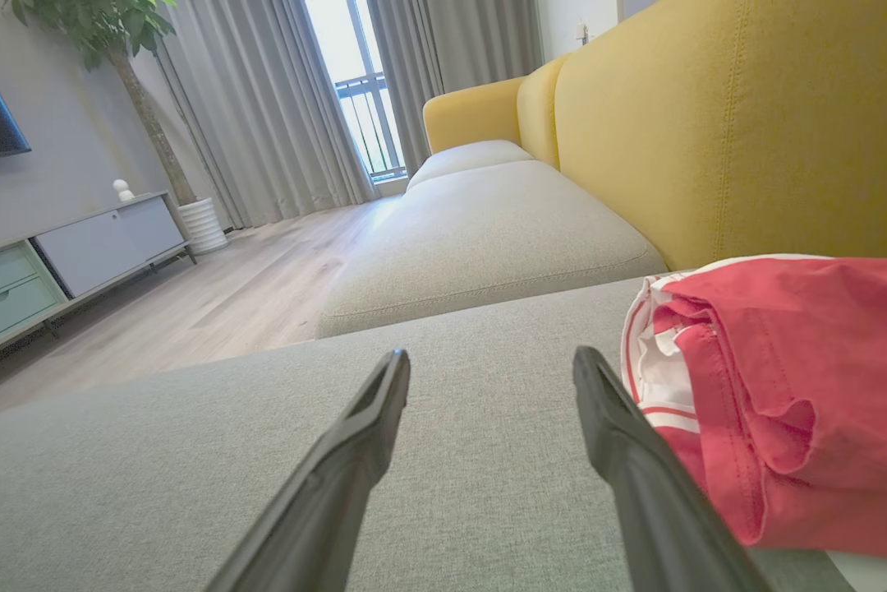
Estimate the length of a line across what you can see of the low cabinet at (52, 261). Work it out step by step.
Physical size ≈ 34.9 cm
Endpoints: (38, 233), (75, 305)
Size in pixels = √((75 − 38)² + (305 − 233)²) = 81 px
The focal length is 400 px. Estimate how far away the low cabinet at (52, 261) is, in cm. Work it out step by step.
Depth = focal length × physical size / size in pixels = 400 × 34.9 / 81 = 172.3 cm
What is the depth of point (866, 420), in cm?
15.0
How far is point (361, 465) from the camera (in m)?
0.077
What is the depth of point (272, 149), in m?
3.397
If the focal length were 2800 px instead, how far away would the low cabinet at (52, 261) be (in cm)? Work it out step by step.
Depth = focal length × physical size / size in pixels = 2800 × 34.9 / 81 = 1206.4 cm
